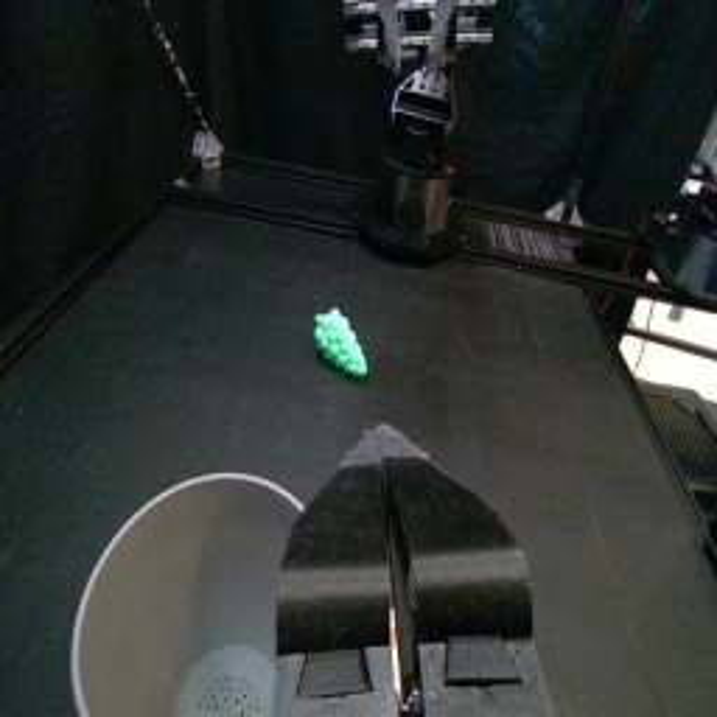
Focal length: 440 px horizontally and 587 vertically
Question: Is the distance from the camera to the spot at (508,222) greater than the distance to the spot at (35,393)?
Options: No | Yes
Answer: Yes

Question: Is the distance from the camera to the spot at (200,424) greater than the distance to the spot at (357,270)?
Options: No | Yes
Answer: No

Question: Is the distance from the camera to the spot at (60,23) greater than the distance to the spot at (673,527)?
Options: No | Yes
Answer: Yes

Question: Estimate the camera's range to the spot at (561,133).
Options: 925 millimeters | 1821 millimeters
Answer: 925 millimeters

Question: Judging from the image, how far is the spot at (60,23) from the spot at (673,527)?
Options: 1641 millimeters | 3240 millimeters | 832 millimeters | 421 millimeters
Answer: 832 millimeters

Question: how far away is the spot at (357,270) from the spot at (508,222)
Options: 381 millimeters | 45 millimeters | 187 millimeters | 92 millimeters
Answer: 381 millimeters

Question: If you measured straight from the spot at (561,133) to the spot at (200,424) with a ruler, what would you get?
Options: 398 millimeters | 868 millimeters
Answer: 868 millimeters

